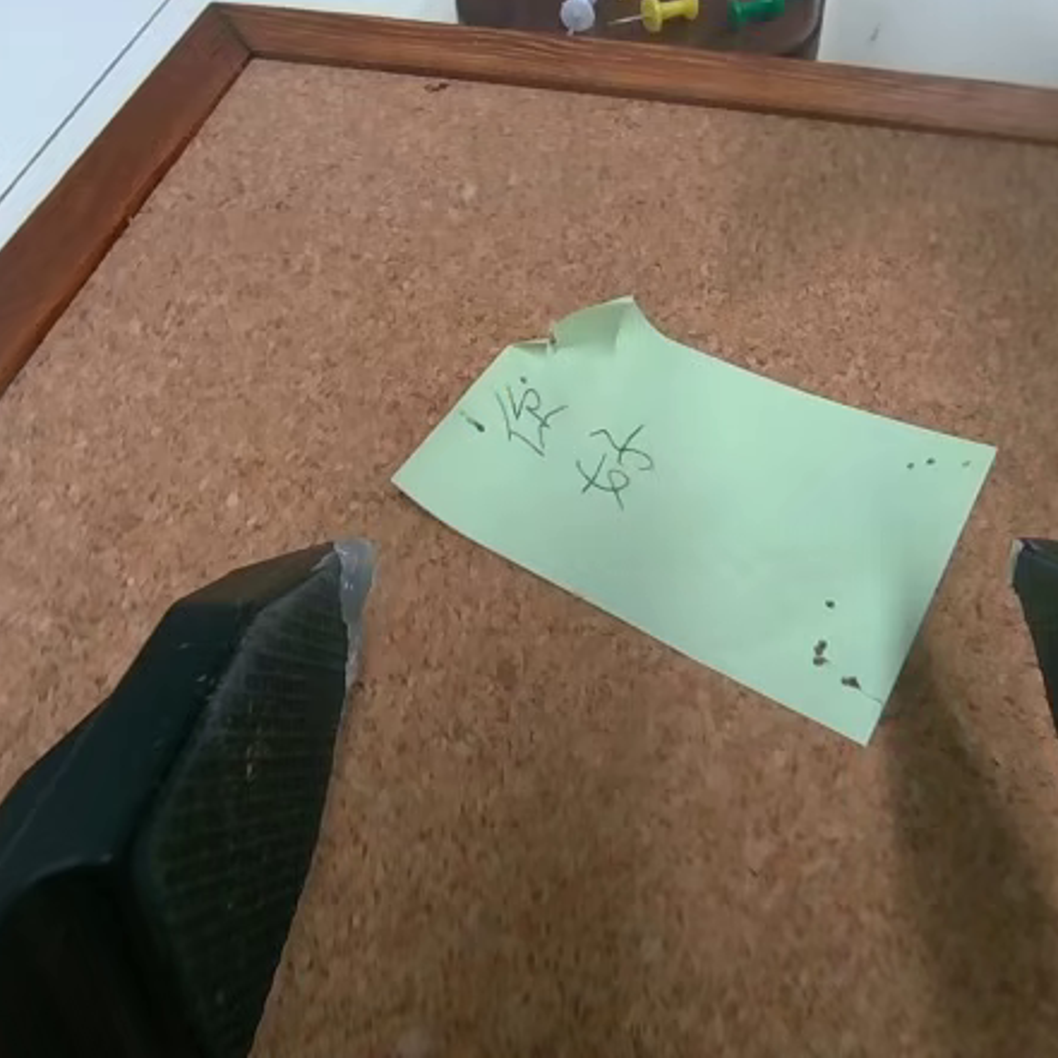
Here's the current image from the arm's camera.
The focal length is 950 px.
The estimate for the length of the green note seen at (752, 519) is 7.6 cm.
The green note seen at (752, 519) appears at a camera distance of 13.7 cm.
